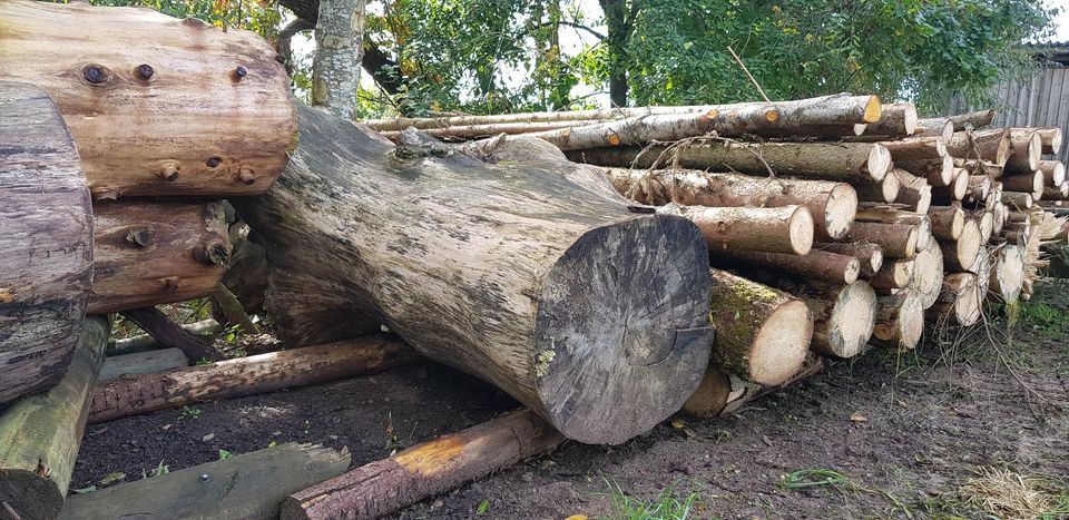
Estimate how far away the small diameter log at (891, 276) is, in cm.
382.2
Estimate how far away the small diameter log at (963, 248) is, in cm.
435.9
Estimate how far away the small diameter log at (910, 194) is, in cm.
395.3
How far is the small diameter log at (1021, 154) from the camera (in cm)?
500.0
